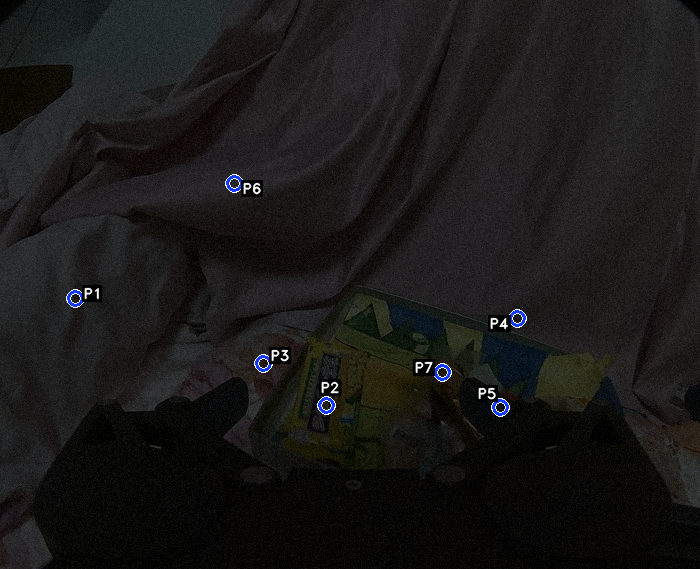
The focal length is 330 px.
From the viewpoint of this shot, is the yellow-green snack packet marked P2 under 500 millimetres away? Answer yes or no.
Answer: yes
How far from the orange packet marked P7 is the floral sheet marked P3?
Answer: 163 millimetres
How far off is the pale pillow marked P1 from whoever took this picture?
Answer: 190 millimetres
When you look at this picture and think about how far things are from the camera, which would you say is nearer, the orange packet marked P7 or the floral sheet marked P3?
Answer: the orange packet
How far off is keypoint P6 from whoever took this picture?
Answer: 270 millimetres
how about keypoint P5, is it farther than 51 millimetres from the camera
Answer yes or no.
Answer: yes
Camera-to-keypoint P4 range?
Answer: 467 millimetres
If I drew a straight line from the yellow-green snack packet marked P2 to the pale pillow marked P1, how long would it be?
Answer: 224 millimetres
